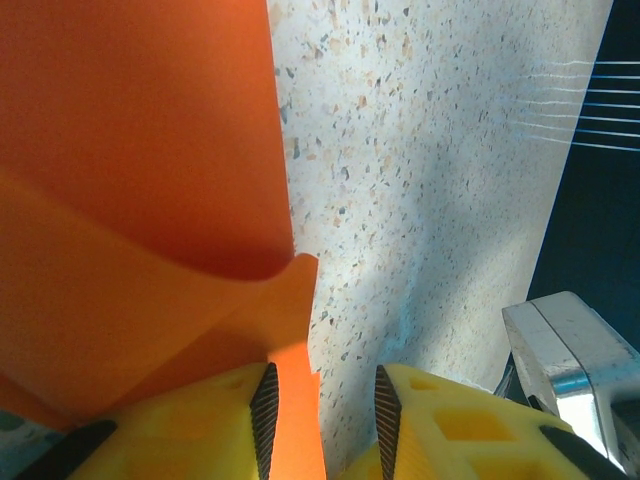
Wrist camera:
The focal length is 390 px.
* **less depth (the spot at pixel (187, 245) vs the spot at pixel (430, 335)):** spot at pixel (187, 245)
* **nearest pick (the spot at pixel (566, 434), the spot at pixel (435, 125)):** spot at pixel (566, 434)
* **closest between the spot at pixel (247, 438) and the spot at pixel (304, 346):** spot at pixel (247, 438)
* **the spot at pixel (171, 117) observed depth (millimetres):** 61
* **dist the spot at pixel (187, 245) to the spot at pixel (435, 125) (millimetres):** 110
